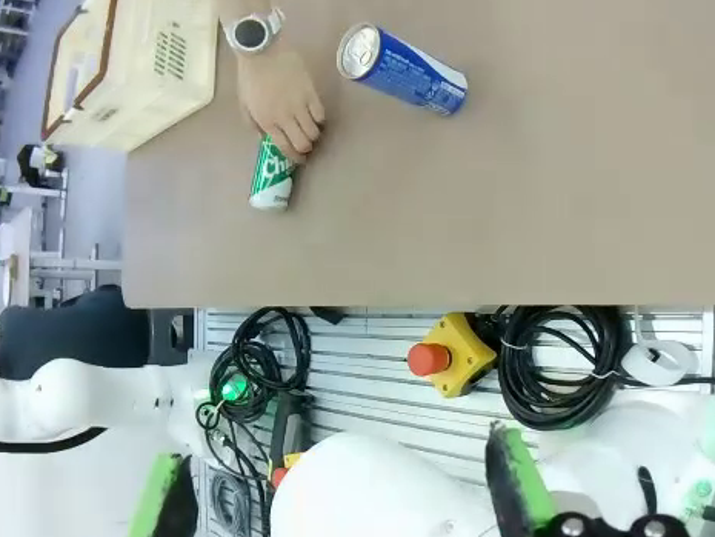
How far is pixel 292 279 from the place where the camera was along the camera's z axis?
71.7 cm

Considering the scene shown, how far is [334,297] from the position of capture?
662 mm

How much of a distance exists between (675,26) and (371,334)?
1.850ft

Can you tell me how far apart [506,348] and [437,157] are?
21.5 cm

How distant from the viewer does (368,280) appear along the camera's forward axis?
0.63m

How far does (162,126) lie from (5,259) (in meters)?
2.12

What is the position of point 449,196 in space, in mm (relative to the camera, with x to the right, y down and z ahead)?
(94, -74, 558)

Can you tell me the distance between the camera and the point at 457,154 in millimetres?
553

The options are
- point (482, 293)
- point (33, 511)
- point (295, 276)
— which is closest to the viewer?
point (482, 293)

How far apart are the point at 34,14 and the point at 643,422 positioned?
230.24 inches

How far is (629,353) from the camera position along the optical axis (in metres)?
0.47

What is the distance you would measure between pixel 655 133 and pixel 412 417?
48.9 cm

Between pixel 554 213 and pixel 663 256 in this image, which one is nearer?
pixel 663 256

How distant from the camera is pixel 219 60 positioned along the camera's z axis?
0.86 m

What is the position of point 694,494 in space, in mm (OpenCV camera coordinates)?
(316, 205, 420)

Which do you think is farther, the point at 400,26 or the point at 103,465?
the point at 103,465

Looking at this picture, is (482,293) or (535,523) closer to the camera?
(535,523)

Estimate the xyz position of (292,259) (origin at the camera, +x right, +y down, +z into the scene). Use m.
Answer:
(-0.084, -0.012, 0.719)

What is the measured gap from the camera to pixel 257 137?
0.79m

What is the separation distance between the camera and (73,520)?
1.31m

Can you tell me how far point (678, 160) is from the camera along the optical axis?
401 mm

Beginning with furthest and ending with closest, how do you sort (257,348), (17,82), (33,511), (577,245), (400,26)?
(17,82) > (33,511) > (257,348) > (400,26) > (577,245)

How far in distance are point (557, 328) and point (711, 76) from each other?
29.3 centimetres
